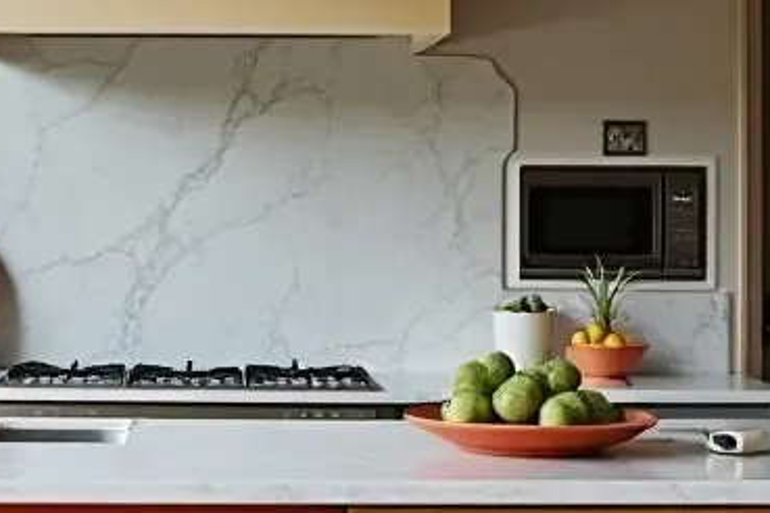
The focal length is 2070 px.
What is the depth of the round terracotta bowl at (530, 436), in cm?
283.6
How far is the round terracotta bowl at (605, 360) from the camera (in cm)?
445.3
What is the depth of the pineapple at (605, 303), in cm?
471.5
